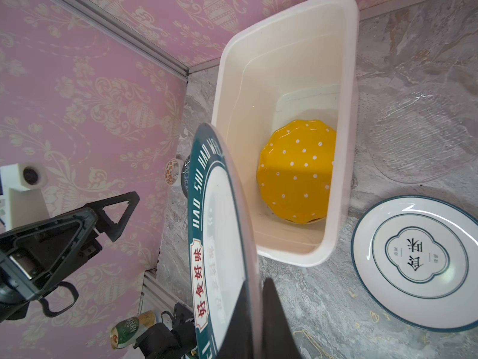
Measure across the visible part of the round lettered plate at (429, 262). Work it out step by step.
Real span ≈ 17.8 cm
Edges: (402, 320), (455, 206)
Span in pixels = √((455 - 402)² + (320 - 206)²) = 126 px
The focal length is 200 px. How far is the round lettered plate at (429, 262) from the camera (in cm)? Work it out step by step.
Distance from the camera = focal length · real span / span in pixels = 200 · 17.8 / 126 = 28.3 cm
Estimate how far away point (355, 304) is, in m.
0.359
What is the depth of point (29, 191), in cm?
25.5
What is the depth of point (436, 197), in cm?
31.5
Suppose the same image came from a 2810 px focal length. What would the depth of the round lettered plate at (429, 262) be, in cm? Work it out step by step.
Distance from the camera = focal length · real span / span in pixels = 2810 · 17.8 / 126 = 397.0 cm
